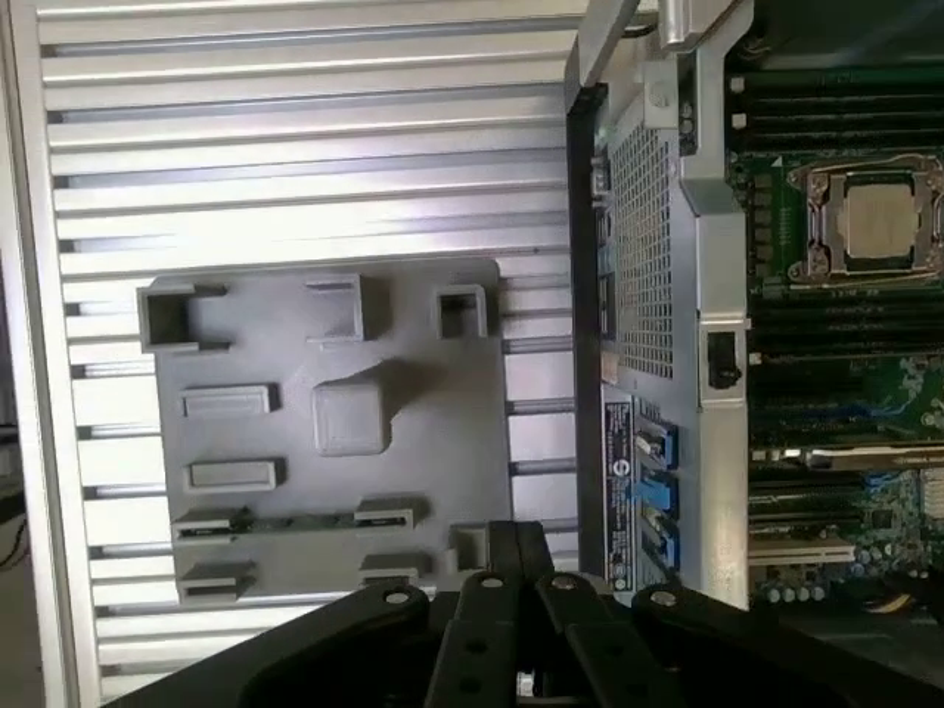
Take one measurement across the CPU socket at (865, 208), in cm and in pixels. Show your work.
Actual size ≈ 7.4 cm
Edge pixels: (865, 160), (865, 285)
Size in pixels = 285 - 160 = 125 px
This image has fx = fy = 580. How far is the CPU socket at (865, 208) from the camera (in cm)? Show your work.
Depth = focal length × actual size / size in pixels = 580 × 7.4 / 125 = 34.3 cm
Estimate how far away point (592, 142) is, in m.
0.34
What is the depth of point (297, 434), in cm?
36.3
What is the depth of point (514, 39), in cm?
35.9
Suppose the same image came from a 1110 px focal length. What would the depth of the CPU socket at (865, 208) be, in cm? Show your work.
Depth = focal length × actual size / size in pixels = 1110 × 7.4 / 125 = 65.7 cm
